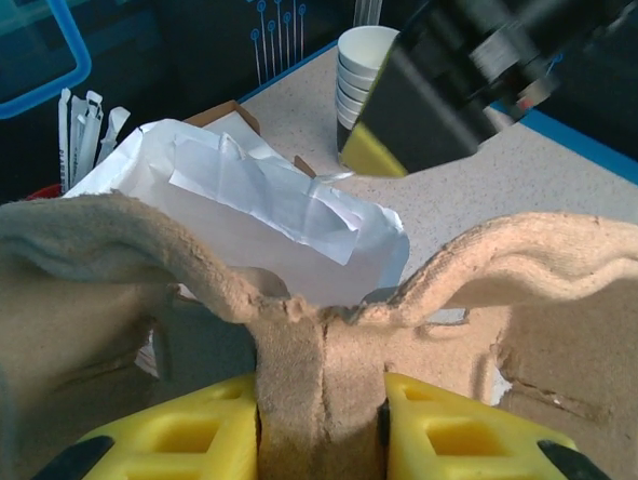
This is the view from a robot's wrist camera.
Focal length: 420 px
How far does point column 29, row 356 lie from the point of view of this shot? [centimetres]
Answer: 10.4 cm
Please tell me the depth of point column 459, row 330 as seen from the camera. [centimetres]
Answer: 12.6 cm
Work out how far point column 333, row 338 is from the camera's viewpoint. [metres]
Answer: 0.074 m
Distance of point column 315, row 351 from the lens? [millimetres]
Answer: 72 mm
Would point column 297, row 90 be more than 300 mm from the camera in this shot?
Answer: yep
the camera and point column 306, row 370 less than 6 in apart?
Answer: yep
